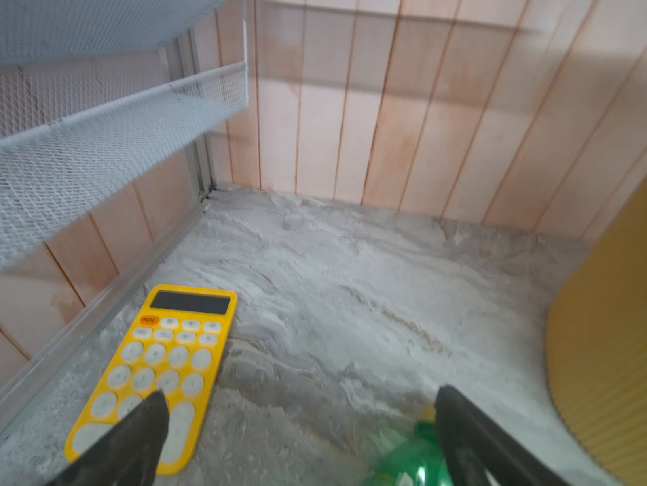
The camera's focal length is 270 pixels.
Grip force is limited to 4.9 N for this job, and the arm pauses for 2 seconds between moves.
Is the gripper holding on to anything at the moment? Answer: Nothing that can be seen clearly
Is the spot located at (404, 459) set back farther from the camera than the spot at pixel (64, 148)? Reply YES or NO. Answer: YES.
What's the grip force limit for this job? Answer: 4.9 N
If you stretched a string from the spot located at (404, 459) straight to the yellow calculator located at (156, 369), how long would it be in centimeters? Reply in plain English. Answer: The Euclidean distance from the spot located at (404, 459) to the yellow calculator located at (156, 369) measures 18.8 cm.
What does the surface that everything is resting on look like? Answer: It is a grey, marble-patterned surface.
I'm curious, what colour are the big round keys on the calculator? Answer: The big round keys are white.
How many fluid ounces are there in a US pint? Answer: 16 US fluid ounces
